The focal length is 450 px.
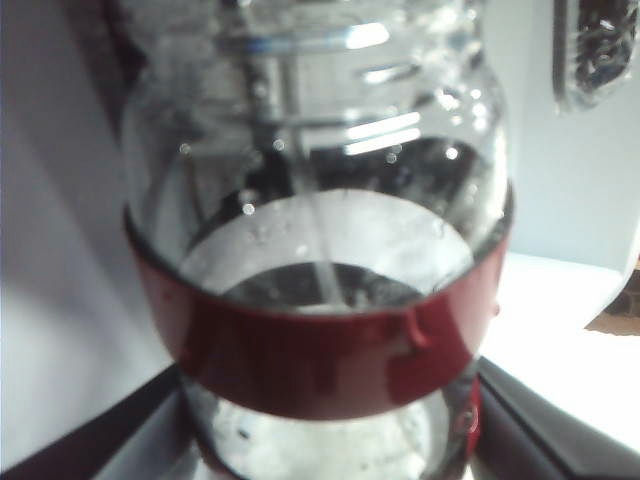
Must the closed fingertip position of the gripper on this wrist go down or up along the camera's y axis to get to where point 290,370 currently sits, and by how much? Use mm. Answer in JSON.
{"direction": "up", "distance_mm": 28}

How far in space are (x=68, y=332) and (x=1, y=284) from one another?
0.059 ft

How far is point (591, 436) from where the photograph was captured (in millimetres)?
86

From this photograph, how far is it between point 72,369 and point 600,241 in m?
0.233

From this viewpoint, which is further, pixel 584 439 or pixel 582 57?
pixel 582 57

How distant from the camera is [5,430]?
78mm

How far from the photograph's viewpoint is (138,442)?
0.089m

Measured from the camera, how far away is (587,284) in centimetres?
23.0

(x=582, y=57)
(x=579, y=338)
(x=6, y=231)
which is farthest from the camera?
(x=579, y=338)

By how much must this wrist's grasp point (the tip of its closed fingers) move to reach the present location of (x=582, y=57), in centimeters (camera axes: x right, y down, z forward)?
(10.0, -10.8, 4.4)

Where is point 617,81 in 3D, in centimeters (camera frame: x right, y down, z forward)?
(11.2, -6.2, 17.4)

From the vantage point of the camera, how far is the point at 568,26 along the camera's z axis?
0.149m

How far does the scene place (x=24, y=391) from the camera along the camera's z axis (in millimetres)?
82

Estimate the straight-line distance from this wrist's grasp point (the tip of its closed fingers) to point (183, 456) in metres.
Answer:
0.025

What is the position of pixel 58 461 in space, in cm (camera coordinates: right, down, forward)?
(-4.7, 3.8, 7.9)

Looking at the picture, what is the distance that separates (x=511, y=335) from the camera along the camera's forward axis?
0.217 m

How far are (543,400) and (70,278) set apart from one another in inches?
4.00

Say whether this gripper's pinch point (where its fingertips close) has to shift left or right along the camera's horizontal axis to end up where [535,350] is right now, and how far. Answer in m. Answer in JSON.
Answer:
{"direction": "right", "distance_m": 0.107}

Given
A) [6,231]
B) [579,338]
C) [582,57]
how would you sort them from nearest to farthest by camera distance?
[6,231] < [582,57] < [579,338]

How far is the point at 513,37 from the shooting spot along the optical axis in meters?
0.220

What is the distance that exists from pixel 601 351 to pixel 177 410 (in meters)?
0.206

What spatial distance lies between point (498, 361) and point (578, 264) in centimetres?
7.3

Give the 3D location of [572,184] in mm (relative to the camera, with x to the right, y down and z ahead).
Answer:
(121, -28, 224)

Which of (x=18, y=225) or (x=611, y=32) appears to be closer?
(x=18, y=225)

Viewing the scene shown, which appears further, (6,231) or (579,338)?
(579,338)

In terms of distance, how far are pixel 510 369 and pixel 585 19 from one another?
0.142 meters

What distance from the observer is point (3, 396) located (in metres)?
0.078
